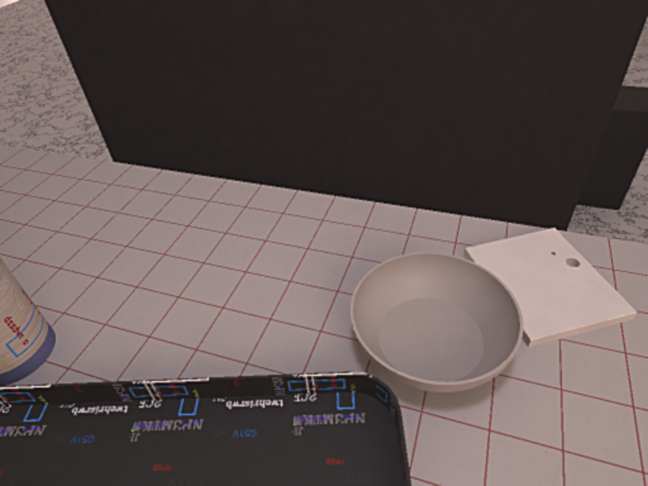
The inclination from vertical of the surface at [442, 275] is 31 degrees.
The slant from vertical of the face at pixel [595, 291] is 90 degrees.
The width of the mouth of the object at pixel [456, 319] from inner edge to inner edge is 12.2 cm.
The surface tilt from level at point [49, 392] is 88 degrees.
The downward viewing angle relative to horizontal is 42 degrees.
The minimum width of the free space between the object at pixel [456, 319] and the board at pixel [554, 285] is 1.5 cm.
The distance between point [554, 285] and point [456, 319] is 9.2 cm.
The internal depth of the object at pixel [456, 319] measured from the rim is 3.4 cm.
